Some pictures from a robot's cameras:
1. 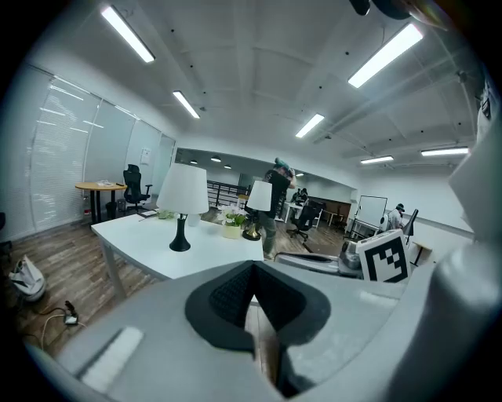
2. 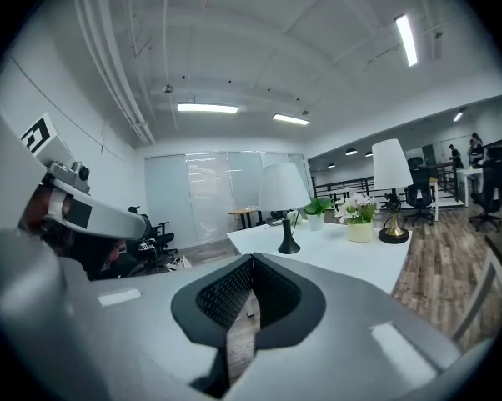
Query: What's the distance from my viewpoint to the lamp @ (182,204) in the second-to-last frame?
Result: 0.37 m.
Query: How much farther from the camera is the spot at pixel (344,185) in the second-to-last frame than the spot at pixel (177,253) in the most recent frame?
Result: 1.65 m.
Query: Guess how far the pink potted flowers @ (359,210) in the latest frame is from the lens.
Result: 0.41 m.
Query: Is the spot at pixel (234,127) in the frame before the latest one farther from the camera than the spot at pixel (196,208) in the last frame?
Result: Yes.
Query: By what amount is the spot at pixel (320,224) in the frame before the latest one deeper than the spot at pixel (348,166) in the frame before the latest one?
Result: 1.20 m.
